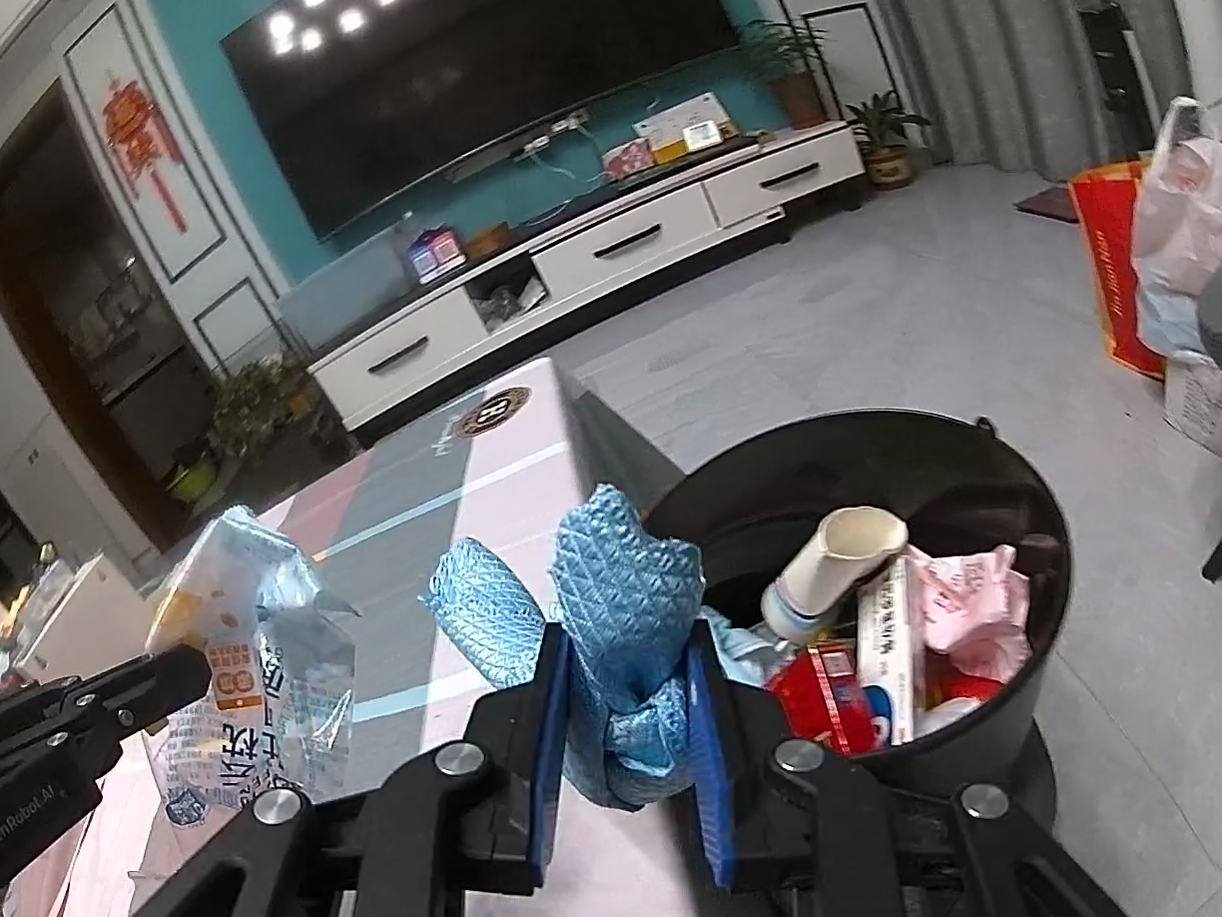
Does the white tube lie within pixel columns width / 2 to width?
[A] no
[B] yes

B

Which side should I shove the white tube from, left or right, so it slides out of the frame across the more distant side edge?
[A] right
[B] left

A

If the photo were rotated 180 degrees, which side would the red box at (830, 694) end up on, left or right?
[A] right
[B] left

B

